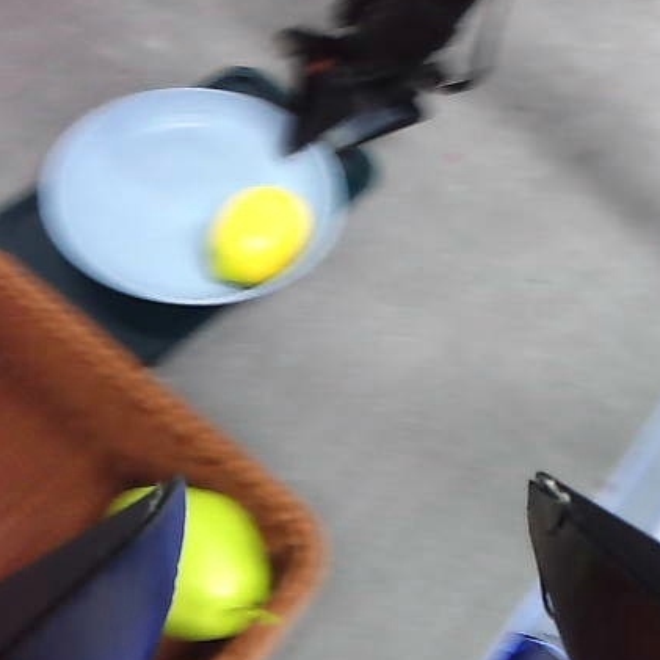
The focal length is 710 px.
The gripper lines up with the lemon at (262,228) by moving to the left.
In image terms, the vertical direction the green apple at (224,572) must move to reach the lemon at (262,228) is up.
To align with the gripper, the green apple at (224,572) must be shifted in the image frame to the right.
